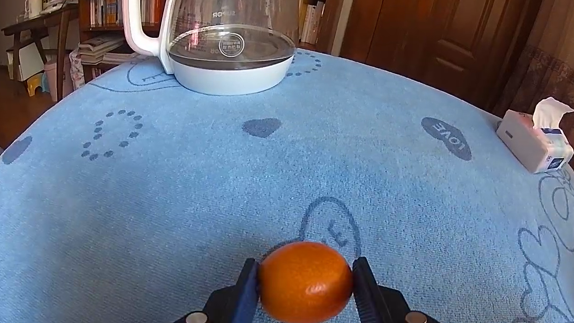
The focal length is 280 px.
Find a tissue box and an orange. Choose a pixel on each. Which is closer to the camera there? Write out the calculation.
Tissue box: at (542, 149), depth ≈ 27.4 cm
Orange: at (305, 280), depth ≈ 10.4 cm
Depths: 10.4 < 27.4
Closer to the camera: orange
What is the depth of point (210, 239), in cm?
15.4
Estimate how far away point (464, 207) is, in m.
0.21
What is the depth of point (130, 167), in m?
0.17
